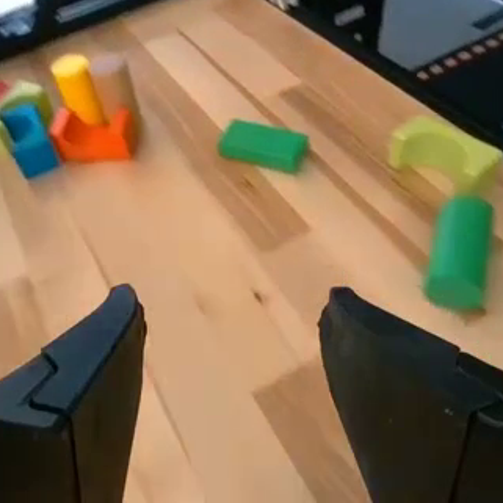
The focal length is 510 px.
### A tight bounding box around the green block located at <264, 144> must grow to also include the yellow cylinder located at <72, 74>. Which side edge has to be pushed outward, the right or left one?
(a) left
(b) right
a

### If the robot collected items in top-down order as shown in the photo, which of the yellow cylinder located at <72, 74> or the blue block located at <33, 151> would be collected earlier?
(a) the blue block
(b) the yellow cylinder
b

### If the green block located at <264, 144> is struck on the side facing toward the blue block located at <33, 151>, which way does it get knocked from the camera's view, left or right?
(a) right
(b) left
a

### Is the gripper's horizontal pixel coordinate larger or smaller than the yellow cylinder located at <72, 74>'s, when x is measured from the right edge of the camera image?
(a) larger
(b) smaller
b

